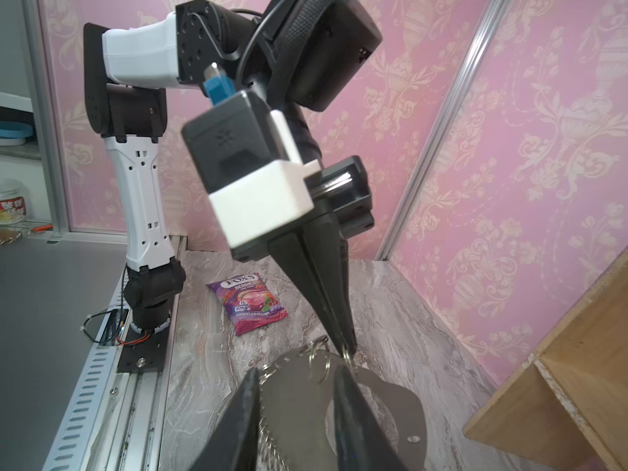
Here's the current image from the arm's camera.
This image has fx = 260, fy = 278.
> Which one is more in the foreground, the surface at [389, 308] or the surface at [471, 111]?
The surface at [389, 308].
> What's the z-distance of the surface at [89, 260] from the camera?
About 54.6 centimetres.
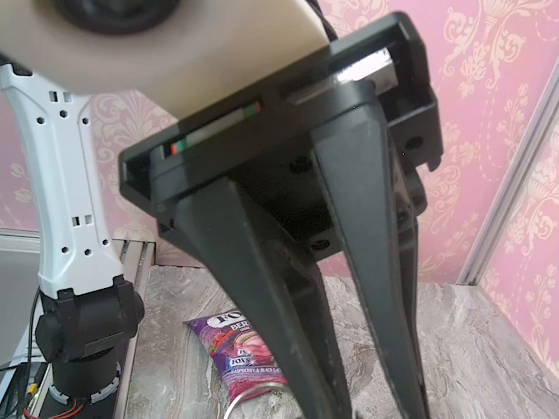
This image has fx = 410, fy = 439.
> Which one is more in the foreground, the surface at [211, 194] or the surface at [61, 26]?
The surface at [61, 26].
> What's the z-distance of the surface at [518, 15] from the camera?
About 70.8 centimetres.
